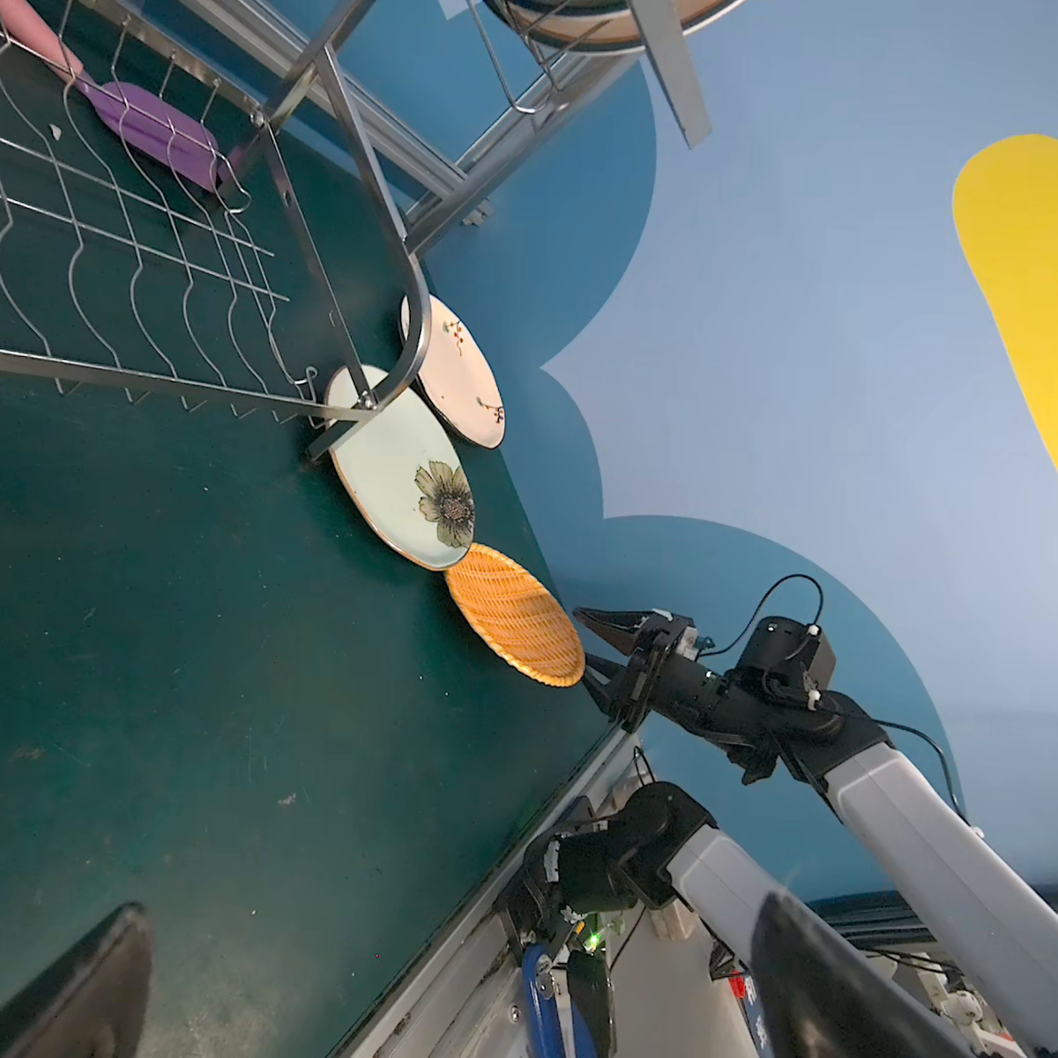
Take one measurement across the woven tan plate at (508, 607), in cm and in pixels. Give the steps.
True span ≈ 15.7 cm
Edge pixels: (461, 561), (579, 679)
Span in the image = √((579 − 461)² + (679 − 561)²) = 167 px
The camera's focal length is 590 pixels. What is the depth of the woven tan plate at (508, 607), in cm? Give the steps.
Depth = focal length × true span / span in the image = 590 × 15.7 / 167 = 55.5 cm
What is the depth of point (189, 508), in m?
0.370
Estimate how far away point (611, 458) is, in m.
0.791
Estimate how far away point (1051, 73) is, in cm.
54.0
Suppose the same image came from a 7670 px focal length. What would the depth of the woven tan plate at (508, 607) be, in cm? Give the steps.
Depth = focal length × true span / span in the image = 7670 × 15.7 / 167 = 721.1 cm
